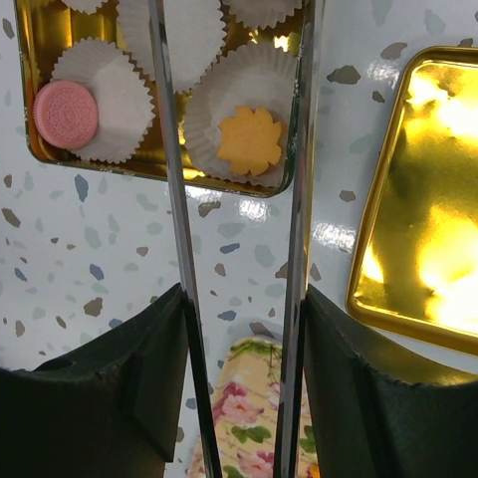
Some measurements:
Question: Which side edge of the image, left or right, would the tray at (455, 268) reach first if pushed sideways along the shortest route out?
Answer: right

Question: If the pink cookie at (66, 110) and the flower-shaped orange cookie at (250, 146) are sorted by x with reverse=False, which ends up last, the pink cookie at (66, 110) or the flower-shaped orange cookie at (250, 146)?
Answer: the flower-shaped orange cookie

